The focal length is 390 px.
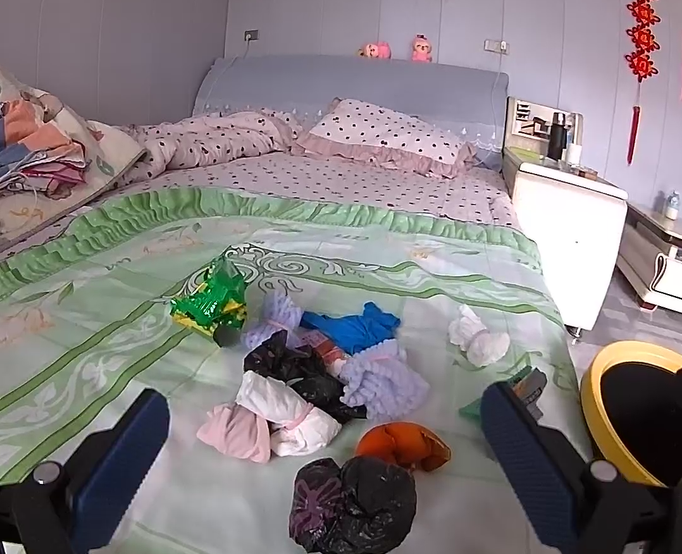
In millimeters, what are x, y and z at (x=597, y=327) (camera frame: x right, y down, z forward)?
(1142, 218, 1446)

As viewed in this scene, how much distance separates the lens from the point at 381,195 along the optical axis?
1198 millimetres

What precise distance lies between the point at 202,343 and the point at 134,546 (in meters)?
0.253

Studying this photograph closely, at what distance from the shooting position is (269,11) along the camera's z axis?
2329mm

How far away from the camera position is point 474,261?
2.241ft

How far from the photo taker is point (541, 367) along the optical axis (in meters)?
0.394

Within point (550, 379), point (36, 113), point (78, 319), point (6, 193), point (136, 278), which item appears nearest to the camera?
point (550, 379)

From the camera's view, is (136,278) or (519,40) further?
(519,40)

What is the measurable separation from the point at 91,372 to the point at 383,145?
163.0cm

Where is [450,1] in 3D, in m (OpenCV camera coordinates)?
(0.719, -1.748, 1.948)

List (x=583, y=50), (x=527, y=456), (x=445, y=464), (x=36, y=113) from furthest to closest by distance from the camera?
1. (x=583, y=50)
2. (x=36, y=113)
3. (x=445, y=464)
4. (x=527, y=456)

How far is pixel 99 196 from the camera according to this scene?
0.949 meters

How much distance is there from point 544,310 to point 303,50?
8.340 ft

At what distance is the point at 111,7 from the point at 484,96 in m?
2.162

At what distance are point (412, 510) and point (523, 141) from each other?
2.189 meters

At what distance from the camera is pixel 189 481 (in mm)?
244

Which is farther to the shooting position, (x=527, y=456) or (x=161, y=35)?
(x=161, y=35)

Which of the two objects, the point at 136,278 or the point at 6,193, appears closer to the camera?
the point at 136,278

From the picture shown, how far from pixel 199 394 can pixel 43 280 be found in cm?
38.6

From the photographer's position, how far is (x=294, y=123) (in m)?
1.913

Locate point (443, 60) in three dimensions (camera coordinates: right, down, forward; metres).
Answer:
(0.665, -1.372, 2.135)

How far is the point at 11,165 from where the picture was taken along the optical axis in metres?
0.651

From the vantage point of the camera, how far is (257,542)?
0.676 feet
